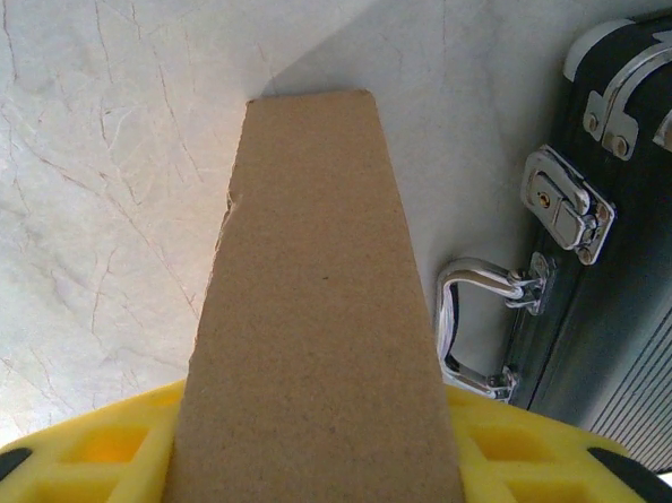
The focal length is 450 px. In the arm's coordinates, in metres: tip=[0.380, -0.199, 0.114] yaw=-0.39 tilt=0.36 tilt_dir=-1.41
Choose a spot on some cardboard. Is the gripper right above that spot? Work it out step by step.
Cardboard: pixel (313, 401)
Spot straight below the gripper: (253, 155)
Offset right in the picture ≈ -0.001 m
Offset up in the picture ≈ 0.027 m, ignoring height (the point only appears below the landing spot because of the viewpoint)
Picture right, in the arm's axes = (cos(yaw), sin(yaw)) = (cos(-0.39), sin(-0.39)) = (0.925, -0.380)
Picture up, in the arm's axes = (-sin(yaw), cos(yaw)) = (0.380, 0.925)
Move = offset right × picture right + offset up × picture up = -0.001 × (0.925, -0.380) + 0.027 × (0.380, 0.925) = (0.009, 0.025) m
New position = tip + move = (0.380, -0.199) + (0.009, 0.025) = (0.389, -0.174) m
Length of the move = √(0.009² + 0.025²) = 0.027 m
Lined up (within 0.02 m)? 0.027 ≥ 0.02, so no
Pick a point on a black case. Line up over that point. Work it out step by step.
Black case: pixel (589, 361)
Spot straight below the gripper: (253, 155)
Offset right in the picture ≈ 0.119 m
Offset up in the picture ≈ -0.069 m
Picture right, in the arm's axes = (cos(yaw), sin(yaw)) = (cos(-0.39), sin(-0.39)) = (0.925, -0.380)
Picture up, in the arm's axes = (-sin(yaw), cos(yaw)) = (0.380, 0.925)
Move = offset right × picture right + offset up × picture up = 0.119 × (0.925, -0.380) + (-0.069) × (0.380, 0.925) = (0.084, -0.109) m
New position = tip + move = (0.380, -0.199) + (0.084, -0.109) = (0.464, -0.308) m
Length of the move = √(0.084² + (-0.109)²) = 0.138 m
Lined up before the move (within 0.02 m)? 0.138 ≥ 0.02, so no
